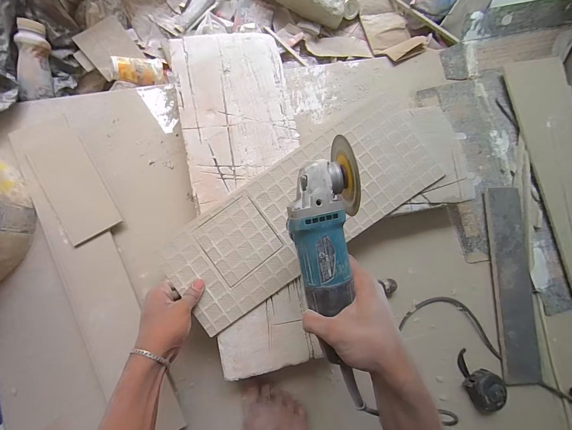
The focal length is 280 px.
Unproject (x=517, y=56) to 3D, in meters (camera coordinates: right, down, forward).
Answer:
(0.504, -0.345, 0.613)

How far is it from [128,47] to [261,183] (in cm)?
43.6

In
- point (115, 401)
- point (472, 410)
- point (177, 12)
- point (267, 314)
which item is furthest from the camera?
point (177, 12)

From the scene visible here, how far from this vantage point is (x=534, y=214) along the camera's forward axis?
0.586 meters

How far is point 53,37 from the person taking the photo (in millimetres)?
550

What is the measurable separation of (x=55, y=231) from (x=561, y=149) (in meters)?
0.998

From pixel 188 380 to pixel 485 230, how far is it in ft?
2.121

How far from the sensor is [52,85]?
1.827ft

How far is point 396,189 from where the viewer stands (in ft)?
1.658

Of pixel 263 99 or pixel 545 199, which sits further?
pixel 545 199

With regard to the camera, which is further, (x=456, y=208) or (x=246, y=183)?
(x=456, y=208)

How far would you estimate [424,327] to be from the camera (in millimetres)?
555

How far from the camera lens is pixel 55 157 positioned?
511mm

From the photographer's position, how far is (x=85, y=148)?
526 mm

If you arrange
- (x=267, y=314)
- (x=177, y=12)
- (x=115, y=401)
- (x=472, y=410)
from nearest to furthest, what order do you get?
(x=115, y=401) < (x=267, y=314) < (x=472, y=410) < (x=177, y=12)

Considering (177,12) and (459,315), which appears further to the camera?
(177,12)

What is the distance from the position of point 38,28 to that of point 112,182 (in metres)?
0.326

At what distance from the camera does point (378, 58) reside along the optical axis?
2.044 feet

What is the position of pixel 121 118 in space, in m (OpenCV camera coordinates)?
(-0.320, -0.188, 0.548)

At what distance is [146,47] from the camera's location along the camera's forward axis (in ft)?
2.042

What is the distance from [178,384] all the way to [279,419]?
0.610 ft

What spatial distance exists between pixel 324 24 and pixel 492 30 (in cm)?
36.2

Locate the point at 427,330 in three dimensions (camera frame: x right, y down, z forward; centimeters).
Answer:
(27.8, 22.8, 55.5)
